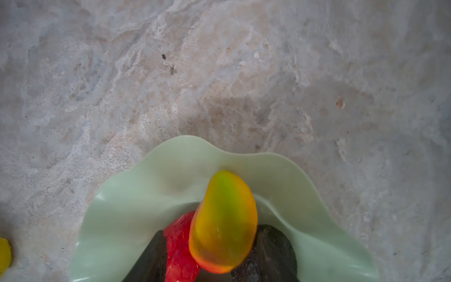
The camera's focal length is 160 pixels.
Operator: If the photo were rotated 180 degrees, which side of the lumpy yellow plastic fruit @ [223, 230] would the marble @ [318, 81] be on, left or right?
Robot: left
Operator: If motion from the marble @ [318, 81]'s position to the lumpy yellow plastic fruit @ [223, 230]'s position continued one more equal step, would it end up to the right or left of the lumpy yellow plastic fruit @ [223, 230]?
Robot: left
